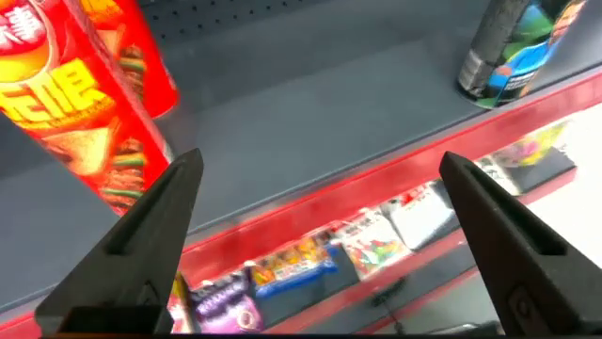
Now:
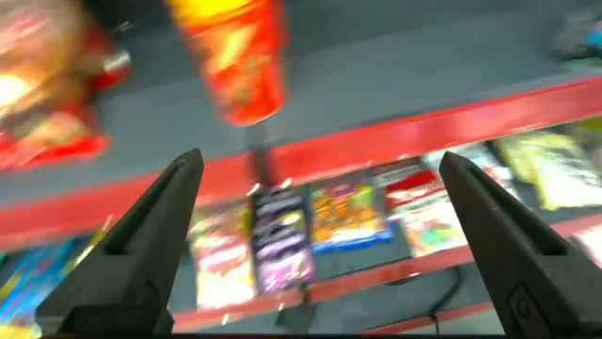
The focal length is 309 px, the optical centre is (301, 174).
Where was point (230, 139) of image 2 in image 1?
hidden
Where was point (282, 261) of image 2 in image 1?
[225, 315]
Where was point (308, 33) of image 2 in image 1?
[207, 80]
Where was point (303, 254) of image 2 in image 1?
[245, 303]
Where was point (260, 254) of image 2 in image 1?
[199, 310]
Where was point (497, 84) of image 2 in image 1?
[414, 131]
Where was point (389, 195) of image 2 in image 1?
hidden
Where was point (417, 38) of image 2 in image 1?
[327, 78]
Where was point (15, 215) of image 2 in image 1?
out of view
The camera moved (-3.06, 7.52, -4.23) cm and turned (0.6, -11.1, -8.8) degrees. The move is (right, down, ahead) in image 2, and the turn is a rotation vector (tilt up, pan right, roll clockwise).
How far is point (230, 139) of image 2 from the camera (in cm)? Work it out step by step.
Match in image 1: hidden, so can't triangulate
Depth by eye ≈ 31.1 cm
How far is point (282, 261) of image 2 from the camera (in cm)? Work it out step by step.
Match in image 1: (225, 315)
Lens distortion: small
Corrected for the turn = (225, 315) rotated by (-0.6, 11.1, 8.8) degrees = (266, 306)
Shift in y = 306 - 261 = 45 px
Pixels from centre = 306 - 174 = 132 px
Depth = (focal length × move down - pixels from centre × move ahead) / shift = (309 × 7.52 - 132 × (-4.23)) / 45 = (2323.68 - (-558.36)) / 45 = 2882.04 / 45 = 64.0 cm
